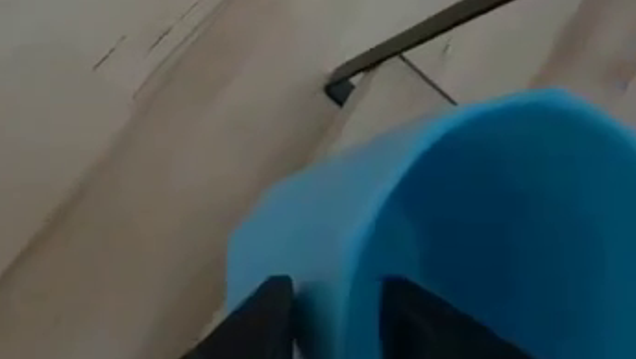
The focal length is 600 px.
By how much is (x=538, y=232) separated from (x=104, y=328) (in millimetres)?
155

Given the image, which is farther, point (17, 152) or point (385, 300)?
point (17, 152)

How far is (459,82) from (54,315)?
0.201m

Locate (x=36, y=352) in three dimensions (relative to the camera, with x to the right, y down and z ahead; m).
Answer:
(-0.100, 0.061, 0.205)

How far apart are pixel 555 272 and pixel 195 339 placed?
0.459ft

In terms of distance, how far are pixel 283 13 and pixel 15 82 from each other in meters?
0.107

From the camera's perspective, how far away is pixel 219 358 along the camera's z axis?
0.072 meters

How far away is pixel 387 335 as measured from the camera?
0.099 m

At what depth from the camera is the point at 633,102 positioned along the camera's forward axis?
1.090ft

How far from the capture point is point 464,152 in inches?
5.45

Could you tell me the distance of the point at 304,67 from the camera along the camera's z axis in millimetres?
253

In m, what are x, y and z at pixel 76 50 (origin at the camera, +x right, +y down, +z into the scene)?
(-0.088, -0.047, 0.216)

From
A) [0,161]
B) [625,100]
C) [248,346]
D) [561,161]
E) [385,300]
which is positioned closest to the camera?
[248,346]

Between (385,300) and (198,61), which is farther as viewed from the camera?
(198,61)

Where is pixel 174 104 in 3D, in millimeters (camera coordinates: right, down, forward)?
(-55, -29, 230)

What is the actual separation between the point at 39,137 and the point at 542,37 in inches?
9.44

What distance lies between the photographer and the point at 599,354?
13.7 cm

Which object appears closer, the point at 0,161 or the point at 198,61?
the point at 0,161

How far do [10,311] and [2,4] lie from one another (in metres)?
0.108

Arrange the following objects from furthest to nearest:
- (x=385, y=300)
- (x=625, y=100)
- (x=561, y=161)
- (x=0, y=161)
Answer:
(x=625, y=100)
(x=0, y=161)
(x=561, y=161)
(x=385, y=300)

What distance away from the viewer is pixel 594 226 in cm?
13.6

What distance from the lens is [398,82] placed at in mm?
219

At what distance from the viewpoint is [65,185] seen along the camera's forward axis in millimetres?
212
